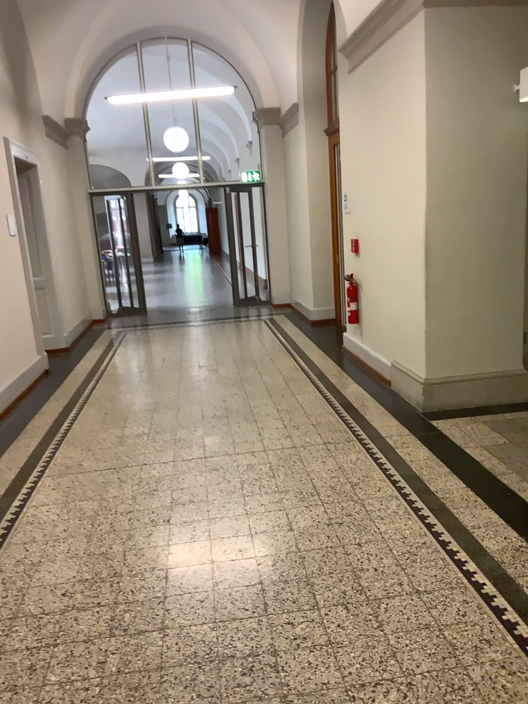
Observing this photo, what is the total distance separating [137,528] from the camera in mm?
2973

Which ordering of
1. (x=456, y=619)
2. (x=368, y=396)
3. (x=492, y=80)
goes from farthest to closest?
1. (x=368, y=396)
2. (x=492, y=80)
3. (x=456, y=619)

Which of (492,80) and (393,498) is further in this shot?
(492,80)

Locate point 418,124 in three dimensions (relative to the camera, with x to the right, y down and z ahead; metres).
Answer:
(1.08, -1.60, 4.14)

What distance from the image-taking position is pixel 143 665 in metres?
2.04

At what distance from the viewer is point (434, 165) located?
13.4 ft

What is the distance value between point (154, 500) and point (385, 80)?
354cm

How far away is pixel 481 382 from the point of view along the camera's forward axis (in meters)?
4.43

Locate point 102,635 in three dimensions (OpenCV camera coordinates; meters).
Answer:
(-0.62, 1.08, 2.21)

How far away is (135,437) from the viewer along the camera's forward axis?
4.23 metres

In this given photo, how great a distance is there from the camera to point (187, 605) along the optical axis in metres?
2.35

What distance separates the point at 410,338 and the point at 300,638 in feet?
9.61

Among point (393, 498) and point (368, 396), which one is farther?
point (368, 396)

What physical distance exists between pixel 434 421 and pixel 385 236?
1.65 meters

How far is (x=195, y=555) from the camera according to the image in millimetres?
2695

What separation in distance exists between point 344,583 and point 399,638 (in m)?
0.37

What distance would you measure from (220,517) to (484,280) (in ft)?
8.64

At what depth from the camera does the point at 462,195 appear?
13.6ft

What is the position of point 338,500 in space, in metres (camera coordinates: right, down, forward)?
(0.39, 0.80, 3.11)

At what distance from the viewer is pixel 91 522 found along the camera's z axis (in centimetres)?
305

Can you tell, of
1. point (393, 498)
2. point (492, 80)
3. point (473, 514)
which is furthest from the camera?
point (492, 80)

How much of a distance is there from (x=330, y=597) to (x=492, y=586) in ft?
2.12
